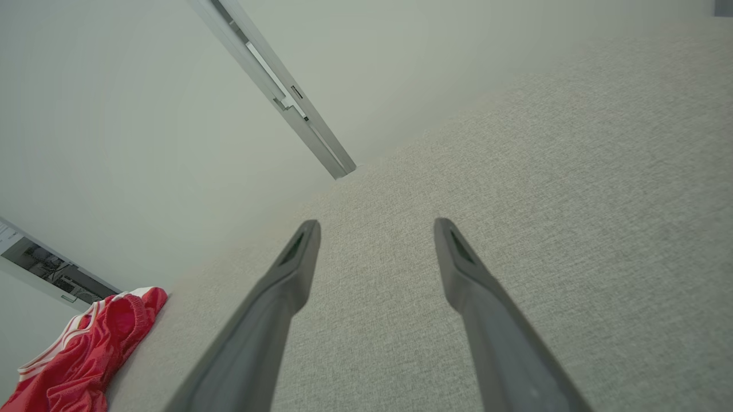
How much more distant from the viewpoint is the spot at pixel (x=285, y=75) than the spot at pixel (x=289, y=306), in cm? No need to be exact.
58 cm
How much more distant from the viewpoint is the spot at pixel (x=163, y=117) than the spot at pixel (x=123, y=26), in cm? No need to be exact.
12 cm
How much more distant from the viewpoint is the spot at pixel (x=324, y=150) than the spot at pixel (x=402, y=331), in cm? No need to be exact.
56 cm
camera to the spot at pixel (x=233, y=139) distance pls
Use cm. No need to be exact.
74 cm
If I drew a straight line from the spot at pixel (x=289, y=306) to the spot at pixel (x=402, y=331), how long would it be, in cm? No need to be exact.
15 cm
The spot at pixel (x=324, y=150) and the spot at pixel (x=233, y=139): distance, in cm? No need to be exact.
24 cm
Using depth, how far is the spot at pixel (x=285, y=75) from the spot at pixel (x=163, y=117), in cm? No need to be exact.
34 cm
